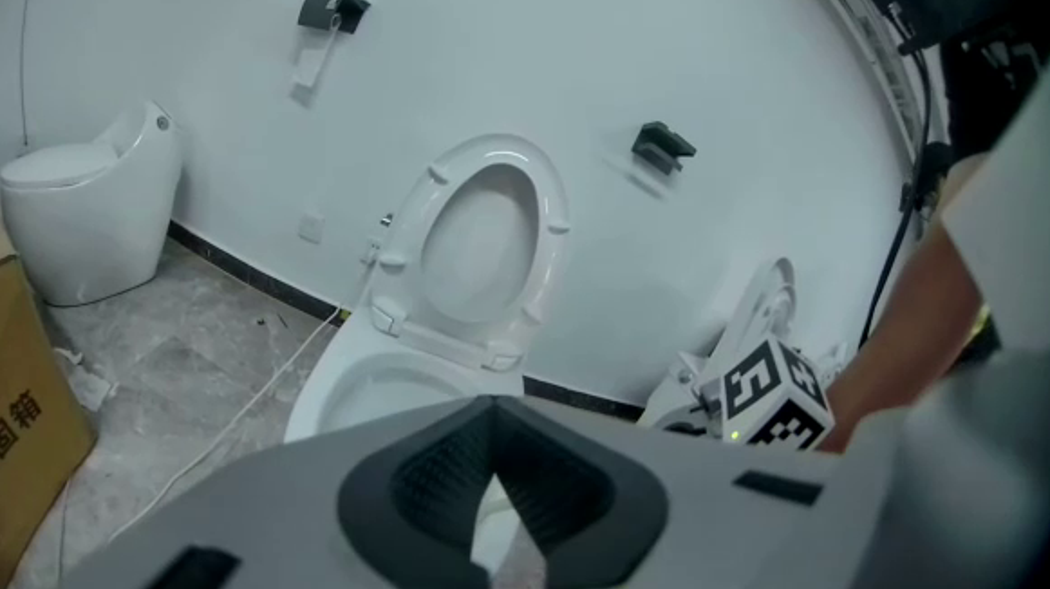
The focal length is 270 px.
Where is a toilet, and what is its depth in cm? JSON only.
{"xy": [445, 322], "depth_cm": 51.8}
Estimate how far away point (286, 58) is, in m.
0.654
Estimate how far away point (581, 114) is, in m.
0.774
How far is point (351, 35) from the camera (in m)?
0.655
